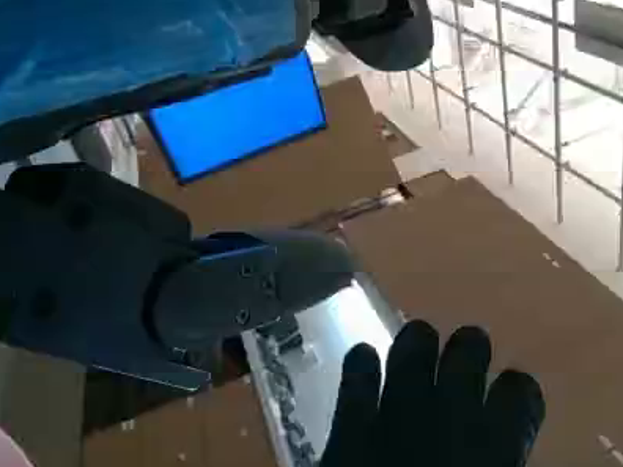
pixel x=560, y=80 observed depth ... 10.7 ft
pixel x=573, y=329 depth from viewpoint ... 8.7 ft
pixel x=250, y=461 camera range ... 8.1 ft
